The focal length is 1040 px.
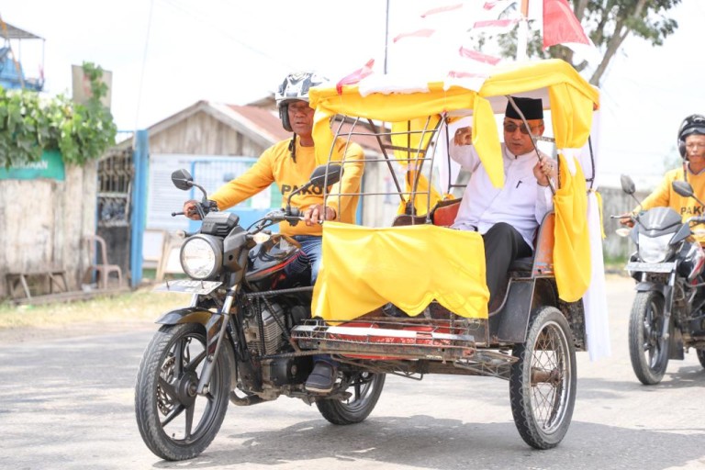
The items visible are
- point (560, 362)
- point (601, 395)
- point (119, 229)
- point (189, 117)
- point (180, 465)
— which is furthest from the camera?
point (189, 117)

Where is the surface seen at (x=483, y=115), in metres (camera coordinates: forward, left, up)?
(5.35, -0.67, 0.62)

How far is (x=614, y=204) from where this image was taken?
29609 mm

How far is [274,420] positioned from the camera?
6.75m

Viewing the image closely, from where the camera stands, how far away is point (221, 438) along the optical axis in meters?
6.11

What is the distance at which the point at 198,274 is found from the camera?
17.7ft

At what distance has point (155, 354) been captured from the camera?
5.11 metres

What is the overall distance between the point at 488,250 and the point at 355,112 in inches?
42.3

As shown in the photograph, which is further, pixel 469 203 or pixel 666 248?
pixel 666 248

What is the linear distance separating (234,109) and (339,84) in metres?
18.9

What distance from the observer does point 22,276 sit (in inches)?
570

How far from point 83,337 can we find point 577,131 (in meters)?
7.00

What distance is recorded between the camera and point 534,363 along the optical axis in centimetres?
610

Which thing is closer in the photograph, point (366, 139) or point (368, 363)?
point (368, 363)

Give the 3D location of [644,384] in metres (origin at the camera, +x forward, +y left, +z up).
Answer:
(8.56, -2.41, -1.23)

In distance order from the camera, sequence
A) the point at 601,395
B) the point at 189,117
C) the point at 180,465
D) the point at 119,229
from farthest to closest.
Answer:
the point at 189,117 > the point at 119,229 > the point at 601,395 > the point at 180,465

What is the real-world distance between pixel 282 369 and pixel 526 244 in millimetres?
1627

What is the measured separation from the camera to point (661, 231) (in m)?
8.73

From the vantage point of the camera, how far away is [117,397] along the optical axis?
7457 millimetres

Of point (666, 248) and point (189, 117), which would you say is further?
point (189, 117)

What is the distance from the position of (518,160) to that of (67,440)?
10.5 ft

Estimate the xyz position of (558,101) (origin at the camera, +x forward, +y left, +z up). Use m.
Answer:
(5.77, -1.14, 0.74)

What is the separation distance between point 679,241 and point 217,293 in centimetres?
467
